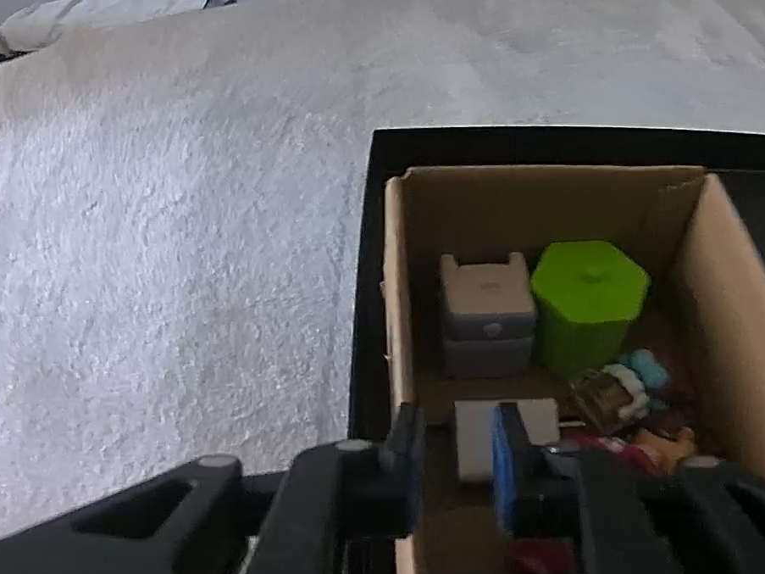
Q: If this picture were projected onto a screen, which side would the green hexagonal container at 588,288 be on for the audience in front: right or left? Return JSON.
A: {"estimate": "right"}
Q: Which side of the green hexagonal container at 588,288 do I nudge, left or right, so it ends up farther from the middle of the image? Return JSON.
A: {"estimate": "left"}
